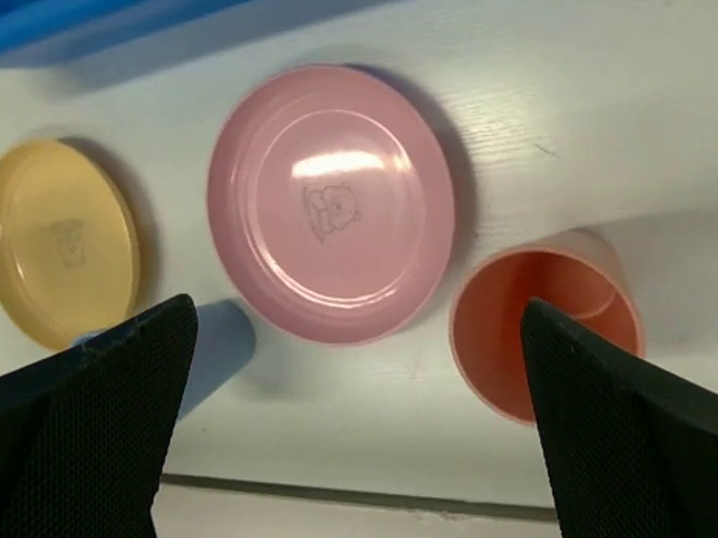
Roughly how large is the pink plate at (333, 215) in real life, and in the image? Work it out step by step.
Real size ≈ 19.8 cm
Opposite edges: (331, 67), (331, 343)
Apparent size = 343 - 67 = 276 px
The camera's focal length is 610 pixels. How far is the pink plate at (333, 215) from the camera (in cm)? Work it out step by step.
Depth = focal length * real size / apparent size = 610 * 19.8 / 276 = 43.8 cm
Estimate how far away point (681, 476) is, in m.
0.069
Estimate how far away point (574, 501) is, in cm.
10.7
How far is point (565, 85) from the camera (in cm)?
37.1
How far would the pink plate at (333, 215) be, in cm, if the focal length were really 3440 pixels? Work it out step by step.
Depth = focal length * real size / apparent size = 3440 * 19.8 / 276 = 246.8 cm
